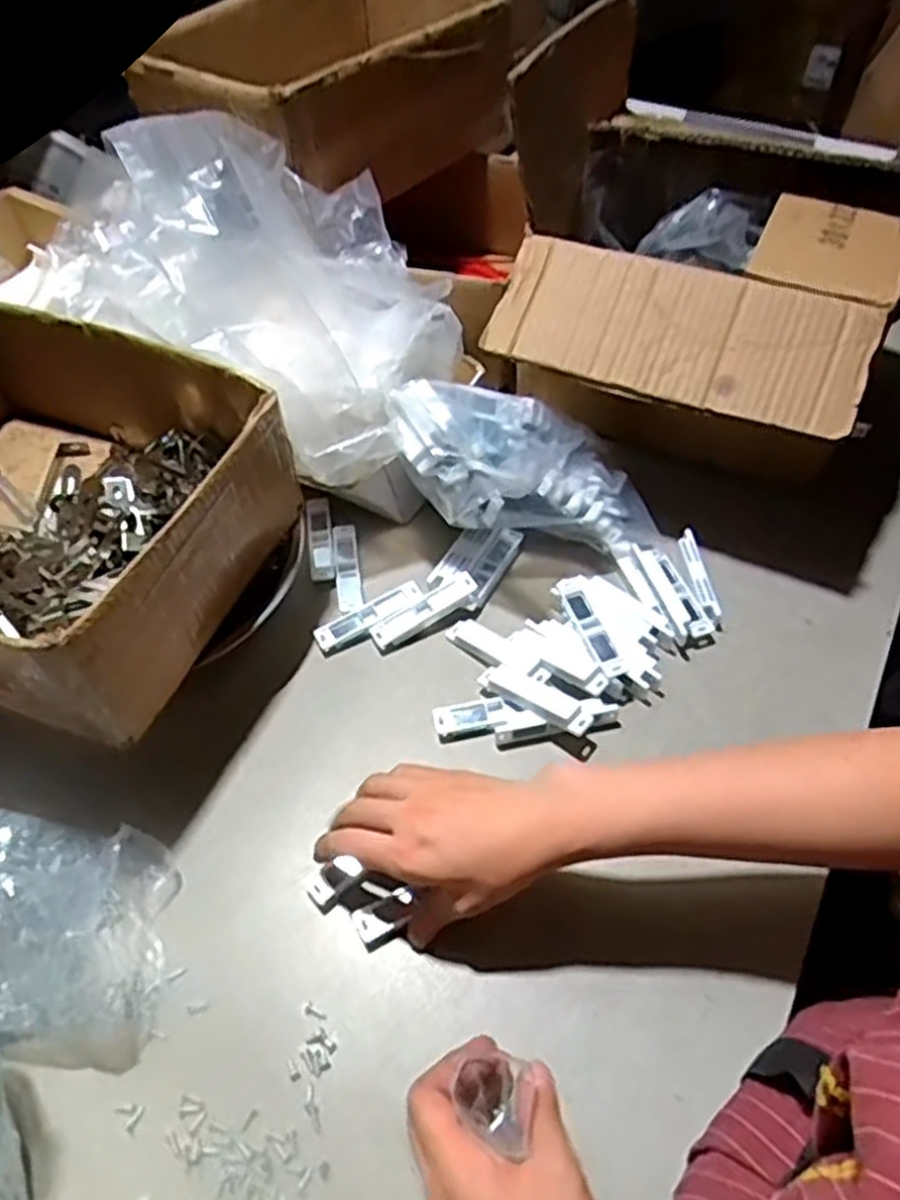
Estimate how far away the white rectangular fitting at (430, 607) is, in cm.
66.6
